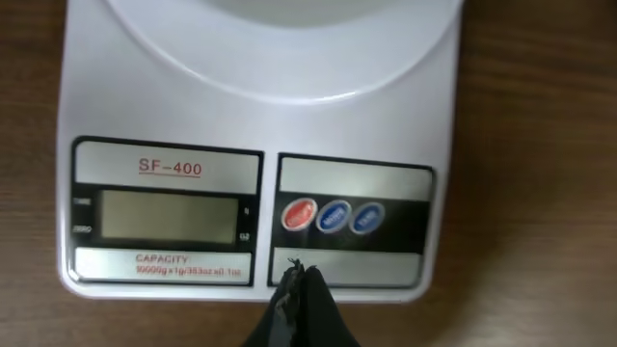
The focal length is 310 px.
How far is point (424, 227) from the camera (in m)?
0.137
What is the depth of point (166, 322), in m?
0.137
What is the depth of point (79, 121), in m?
0.112
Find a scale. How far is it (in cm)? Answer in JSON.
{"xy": [255, 114], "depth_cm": 12.1}
